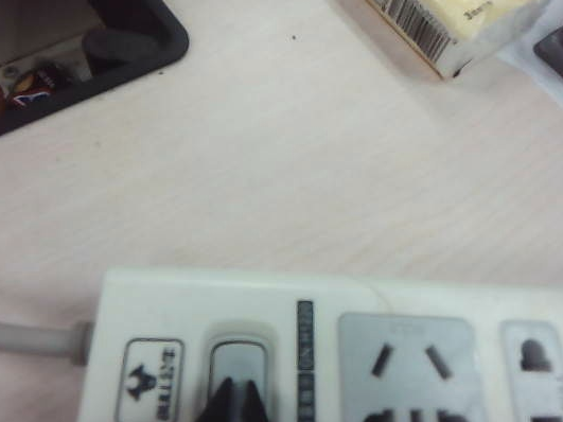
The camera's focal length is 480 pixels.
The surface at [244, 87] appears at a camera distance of 7 inches.
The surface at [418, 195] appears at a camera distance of 7 inches.
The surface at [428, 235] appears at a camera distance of 7 inches.
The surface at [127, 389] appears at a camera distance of 4 inches.
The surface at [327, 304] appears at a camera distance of 5 inches.
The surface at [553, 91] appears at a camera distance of 8 inches.
